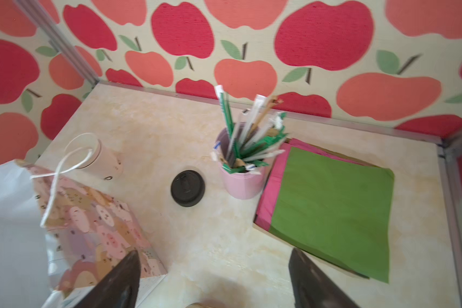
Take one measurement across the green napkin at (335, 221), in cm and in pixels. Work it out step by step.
Physical size ~ 19.8 cm
Edge pixels: (327, 261), (349, 163)
Size in the image = sqrt((349 - 327)**2 + (261 - 163)**2) = 100 px
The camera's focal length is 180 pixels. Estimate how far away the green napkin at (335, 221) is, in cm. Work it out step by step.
Depth = focal length * physical size / size in the image = 180 * 19.8 / 100 = 35.6 cm
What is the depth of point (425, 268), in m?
0.342
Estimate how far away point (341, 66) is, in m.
0.405
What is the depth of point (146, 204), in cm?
48.9
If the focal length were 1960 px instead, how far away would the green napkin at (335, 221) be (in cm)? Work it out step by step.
Depth = focal length * physical size / size in the image = 1960 * 19.8 / 100 = 388.1 cm
